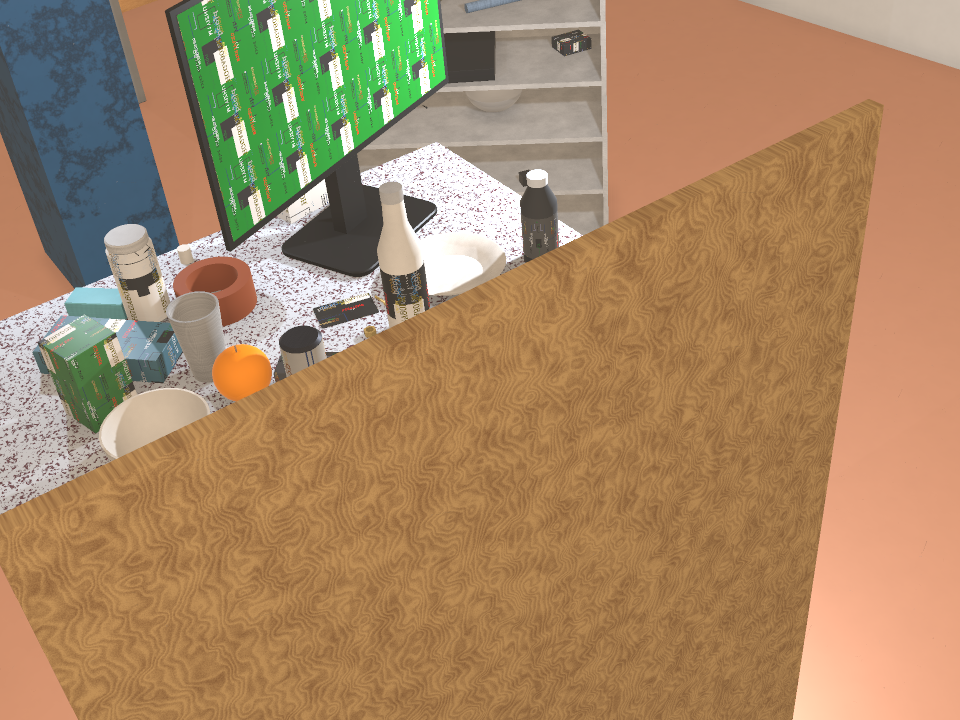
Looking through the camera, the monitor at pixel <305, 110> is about 1.7 metres away.
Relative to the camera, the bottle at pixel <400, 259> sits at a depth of 1.5 metres.
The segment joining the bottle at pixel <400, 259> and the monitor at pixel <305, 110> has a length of 0.3 metres.
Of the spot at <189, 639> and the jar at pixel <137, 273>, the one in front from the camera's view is the spot at <189, 639>.
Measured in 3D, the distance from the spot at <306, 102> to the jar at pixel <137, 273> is 0.3 metres.
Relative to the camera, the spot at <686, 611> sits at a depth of 1.5 metres.
